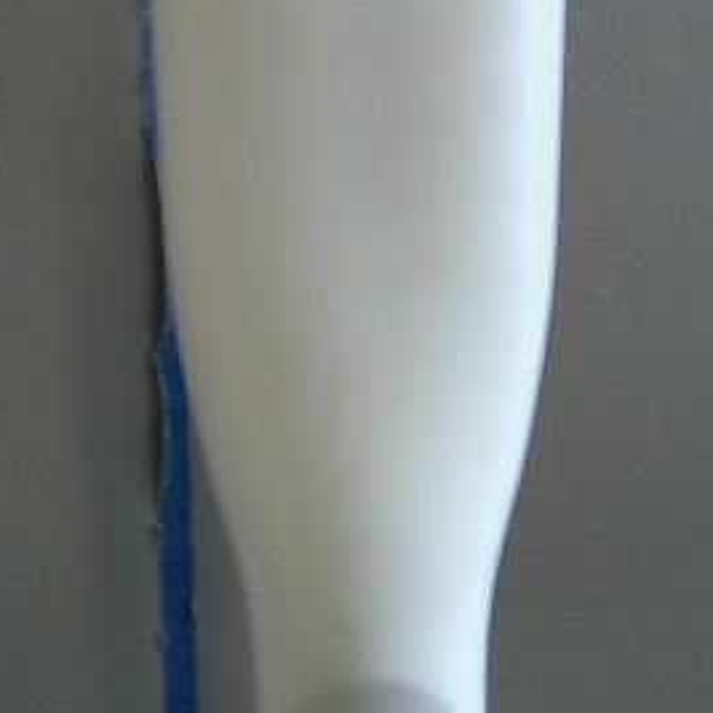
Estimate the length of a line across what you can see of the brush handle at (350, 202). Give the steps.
True size ≈ 4.7 cm
Edge pixels: (164, 202), (554, 202)
Size in pixels = 554 - 164 = 390 px
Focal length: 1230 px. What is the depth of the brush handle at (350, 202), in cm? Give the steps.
Distance = focal length * true size / size in pixels = 1230 * 4.7 / 390 = 14.8 cm
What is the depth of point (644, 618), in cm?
37.0
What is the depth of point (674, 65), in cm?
33.7
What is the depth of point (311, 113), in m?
0.142
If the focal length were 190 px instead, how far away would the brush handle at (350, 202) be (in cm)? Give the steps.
Distance = focal length * true size / size in pixels = 190 * 4.7 / 390 = 2.3 cm
